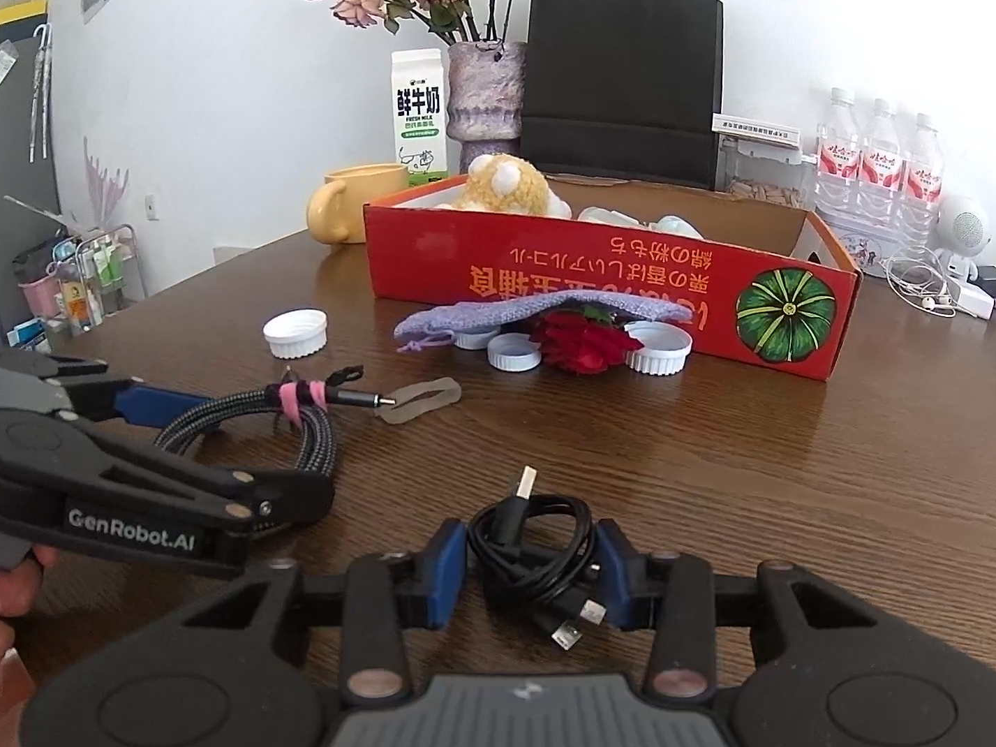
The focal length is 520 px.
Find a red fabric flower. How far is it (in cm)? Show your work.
Pixel: (577, 343)
Edges: (535, 325), (623, 362)
Size in pixels = sqrt((623 - 535)^2 + (362 - 325)^2) = 95 px
True size: about 4.8 cm
Depth = focal length * true size / size in pixels = 520 * 4.8 / 95 = 26.3 cm
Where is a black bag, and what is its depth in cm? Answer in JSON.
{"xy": [624, 63], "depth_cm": 53.5}
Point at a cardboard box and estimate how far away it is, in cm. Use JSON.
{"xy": [771, 290], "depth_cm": 26.7}
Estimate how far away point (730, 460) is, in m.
0.221
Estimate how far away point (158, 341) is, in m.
0.327
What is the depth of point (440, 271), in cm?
34.4
